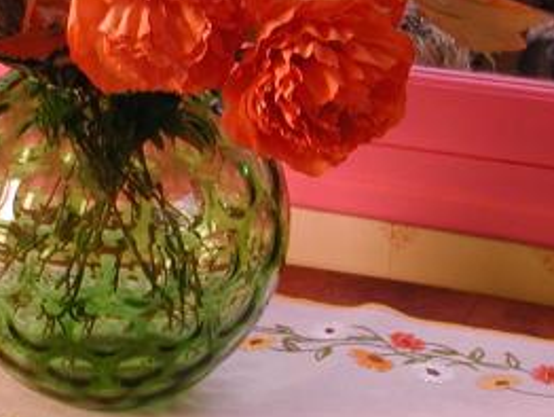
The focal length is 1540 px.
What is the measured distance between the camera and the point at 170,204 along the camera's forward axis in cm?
108

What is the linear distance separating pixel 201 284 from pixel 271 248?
0.06 m

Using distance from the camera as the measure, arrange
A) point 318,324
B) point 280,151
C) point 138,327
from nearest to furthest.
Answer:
point 280,151, point 138,327, point 318,324

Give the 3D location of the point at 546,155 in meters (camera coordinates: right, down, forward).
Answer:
(0.25, -0.05, 1.44)

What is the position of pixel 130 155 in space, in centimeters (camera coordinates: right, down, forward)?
(-10, -4, 105)

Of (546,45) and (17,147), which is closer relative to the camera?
(17,147)

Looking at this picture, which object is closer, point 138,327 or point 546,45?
point 138,327

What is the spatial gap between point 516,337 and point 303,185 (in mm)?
283

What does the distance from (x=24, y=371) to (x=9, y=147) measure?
18 cm

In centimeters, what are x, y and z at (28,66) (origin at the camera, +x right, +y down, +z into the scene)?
(-17, -10, 104)

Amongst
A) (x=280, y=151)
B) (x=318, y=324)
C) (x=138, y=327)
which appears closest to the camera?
(x=280, y=151)

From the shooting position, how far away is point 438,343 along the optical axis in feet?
4.34

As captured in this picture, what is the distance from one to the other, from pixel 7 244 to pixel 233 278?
166 millimetres

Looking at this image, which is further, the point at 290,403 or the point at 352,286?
the point at 352,286

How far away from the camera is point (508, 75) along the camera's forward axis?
147 centimetres

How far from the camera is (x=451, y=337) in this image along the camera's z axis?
134 cm

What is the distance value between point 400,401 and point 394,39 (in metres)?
0.38

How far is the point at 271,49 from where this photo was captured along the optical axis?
3.01 ft

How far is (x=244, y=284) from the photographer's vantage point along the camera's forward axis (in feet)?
3.70

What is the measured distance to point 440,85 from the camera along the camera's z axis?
1460 mm

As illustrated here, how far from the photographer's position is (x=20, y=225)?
109cm

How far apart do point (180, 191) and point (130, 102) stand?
78 millimetres

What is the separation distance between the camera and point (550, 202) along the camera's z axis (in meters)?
1.45
